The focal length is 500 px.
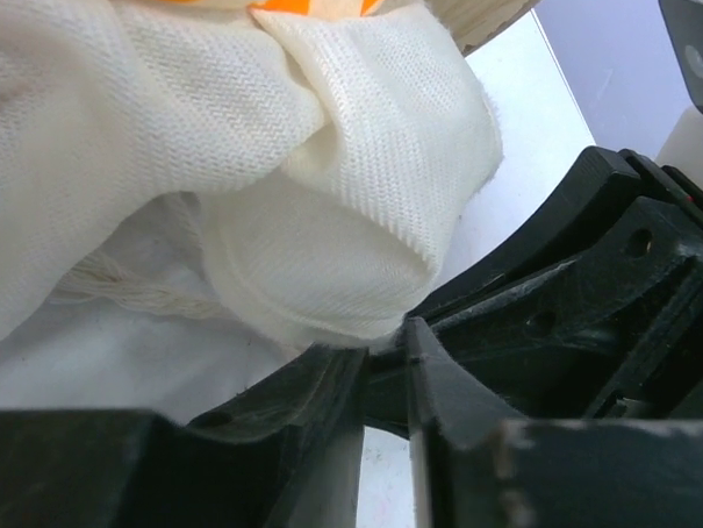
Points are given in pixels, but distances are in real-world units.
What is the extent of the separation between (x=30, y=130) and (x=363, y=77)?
41mm

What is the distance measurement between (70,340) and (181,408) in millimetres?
44

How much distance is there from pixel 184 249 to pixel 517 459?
18.9cm

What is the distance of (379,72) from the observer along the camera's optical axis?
0.246 ft

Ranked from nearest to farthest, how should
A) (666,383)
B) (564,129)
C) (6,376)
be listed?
(666,383), (6,376), (564,129)

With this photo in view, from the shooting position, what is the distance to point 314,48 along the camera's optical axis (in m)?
0.068

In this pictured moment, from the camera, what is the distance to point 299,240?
87 millimetres

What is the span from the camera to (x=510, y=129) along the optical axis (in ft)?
1.192

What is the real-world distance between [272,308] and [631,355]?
0.305ft

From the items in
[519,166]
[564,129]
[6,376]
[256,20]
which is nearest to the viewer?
[256,20]

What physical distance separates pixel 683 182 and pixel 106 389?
19.6 centimetres

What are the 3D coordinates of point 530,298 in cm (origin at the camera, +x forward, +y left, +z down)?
(14.1, -5.2, 1.0)

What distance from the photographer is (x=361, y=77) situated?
7.2 cm

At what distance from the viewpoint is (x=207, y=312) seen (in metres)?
0.203

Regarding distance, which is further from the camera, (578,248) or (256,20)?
(578,248)

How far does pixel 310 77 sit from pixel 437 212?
0.030 metres

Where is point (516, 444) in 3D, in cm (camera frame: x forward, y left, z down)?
(3.1, -1.0, 1.1)

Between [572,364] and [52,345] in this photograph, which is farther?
[52,345]

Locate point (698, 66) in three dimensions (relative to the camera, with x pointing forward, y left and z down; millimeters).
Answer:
(122, -91, -52)

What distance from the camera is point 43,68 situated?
0.175ft

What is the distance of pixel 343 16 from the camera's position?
7.6 cm

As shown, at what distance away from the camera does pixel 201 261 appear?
206 millimetres

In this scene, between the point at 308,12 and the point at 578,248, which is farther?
the point at 578,248
